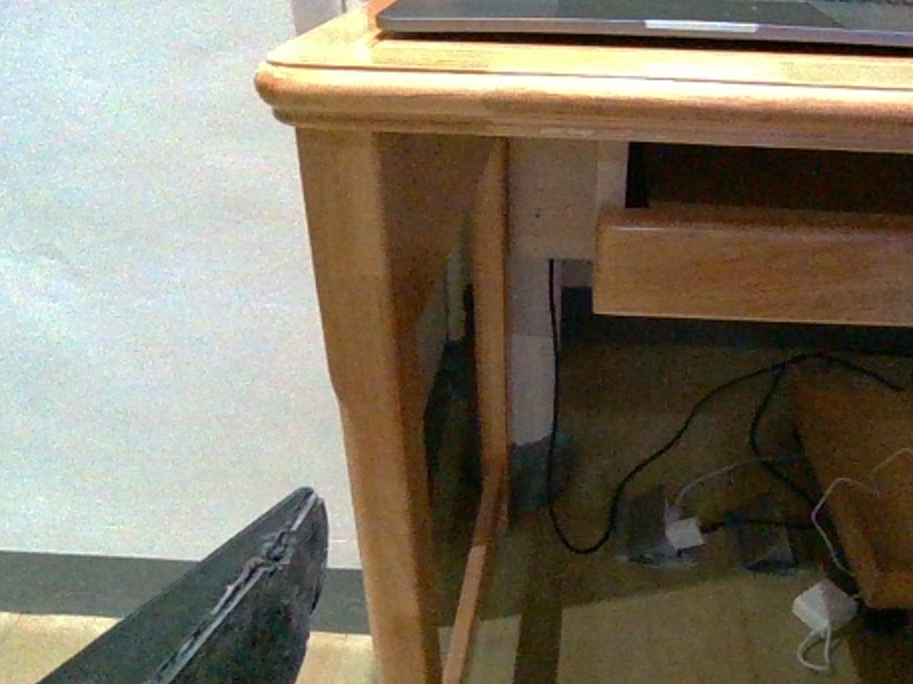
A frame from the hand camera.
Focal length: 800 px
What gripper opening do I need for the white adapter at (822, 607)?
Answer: about 5.7 centimetres
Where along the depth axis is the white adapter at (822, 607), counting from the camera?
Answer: about 97.9 centimetres
